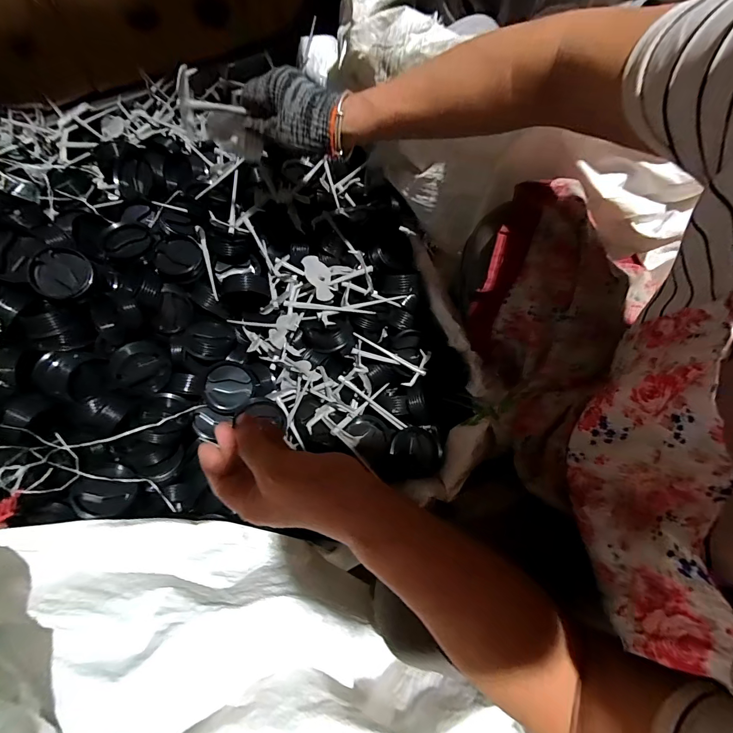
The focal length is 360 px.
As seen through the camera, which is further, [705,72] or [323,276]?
[323,276]

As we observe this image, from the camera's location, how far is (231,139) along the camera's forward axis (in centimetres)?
42.3

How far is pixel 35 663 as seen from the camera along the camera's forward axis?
315mm

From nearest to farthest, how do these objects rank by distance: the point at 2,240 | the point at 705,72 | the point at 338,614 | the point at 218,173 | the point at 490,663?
the point at 705,72 < the point at 490,663 < the point at 338,614 < the point at 2,240 < the point at 218,173

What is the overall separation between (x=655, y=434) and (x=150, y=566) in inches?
18.46

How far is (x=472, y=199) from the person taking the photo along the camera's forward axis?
0.503m

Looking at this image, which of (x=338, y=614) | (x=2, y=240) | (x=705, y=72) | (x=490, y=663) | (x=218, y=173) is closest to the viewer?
(x=705, y=72)

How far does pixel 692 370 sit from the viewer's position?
20.5cm

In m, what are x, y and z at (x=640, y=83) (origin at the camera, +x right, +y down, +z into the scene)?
(0.168, -0.173, 0.220)

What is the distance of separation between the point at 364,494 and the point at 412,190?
0.439 metres

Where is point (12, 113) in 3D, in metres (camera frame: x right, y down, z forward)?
(-0.589, -0.421, 0.596)

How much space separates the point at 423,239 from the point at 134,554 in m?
0.564

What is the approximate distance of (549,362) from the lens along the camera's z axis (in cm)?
40.7

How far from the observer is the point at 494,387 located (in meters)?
0.531

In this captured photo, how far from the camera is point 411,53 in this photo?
0.391m

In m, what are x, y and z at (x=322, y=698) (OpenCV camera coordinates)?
(-0.037, 0.277, 0.299)

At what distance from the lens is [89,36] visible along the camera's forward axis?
2.046 ft

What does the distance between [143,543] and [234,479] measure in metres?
0.194

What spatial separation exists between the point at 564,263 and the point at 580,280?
25mm

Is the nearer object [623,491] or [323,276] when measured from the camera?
[623,491]

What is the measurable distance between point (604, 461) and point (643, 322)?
0.113 metres

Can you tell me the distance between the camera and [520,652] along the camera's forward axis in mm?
236

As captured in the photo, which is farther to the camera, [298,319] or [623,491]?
[298,319]
